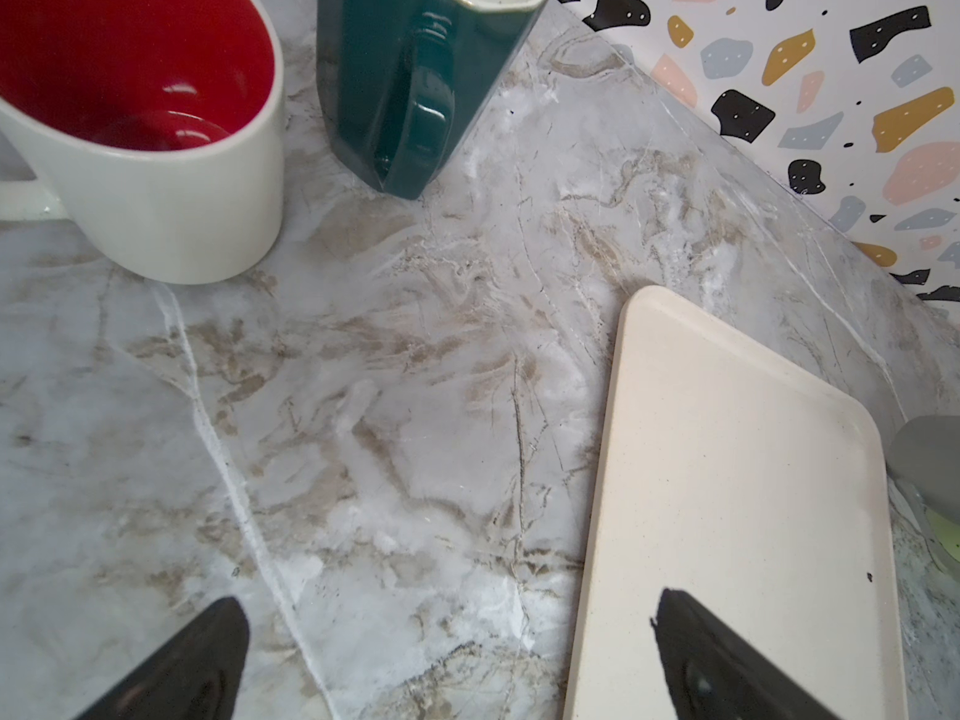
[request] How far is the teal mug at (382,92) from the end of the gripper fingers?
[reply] 17.3 cm.
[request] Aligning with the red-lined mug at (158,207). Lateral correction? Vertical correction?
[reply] 9.4 cm left; 7.5 cm up.
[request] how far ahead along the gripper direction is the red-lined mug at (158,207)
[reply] 7.9 cm.
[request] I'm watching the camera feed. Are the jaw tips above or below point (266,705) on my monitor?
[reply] Above.
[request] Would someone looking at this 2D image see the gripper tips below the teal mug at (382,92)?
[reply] Yes.
